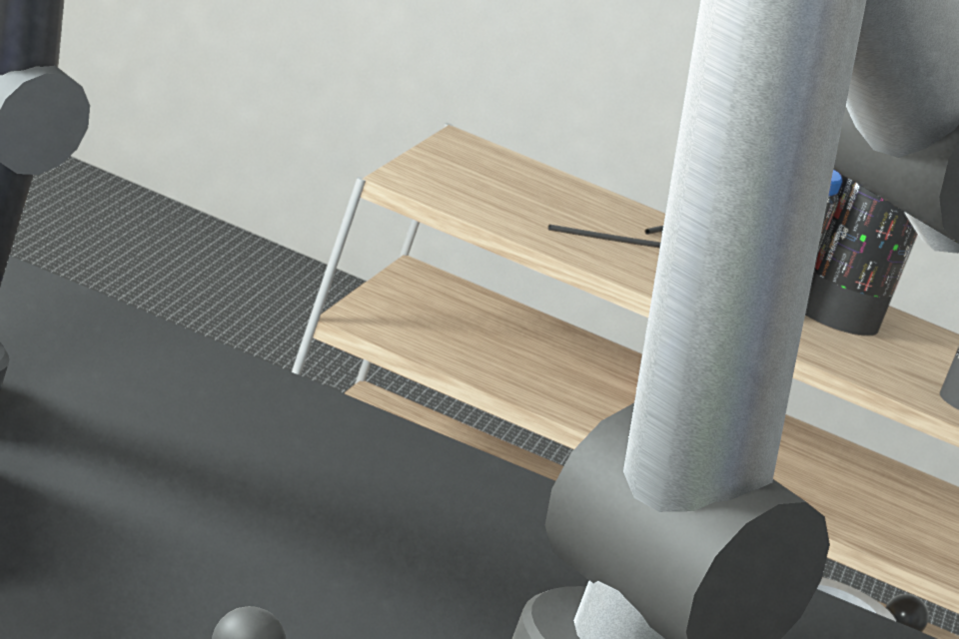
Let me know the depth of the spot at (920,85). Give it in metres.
1.68 meters
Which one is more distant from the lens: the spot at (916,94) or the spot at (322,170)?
the spot at (322,170)
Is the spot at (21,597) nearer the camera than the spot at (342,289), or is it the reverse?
the spot at (21,597)
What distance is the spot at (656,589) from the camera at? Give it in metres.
1.65 meters
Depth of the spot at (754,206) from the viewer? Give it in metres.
1.55 meters
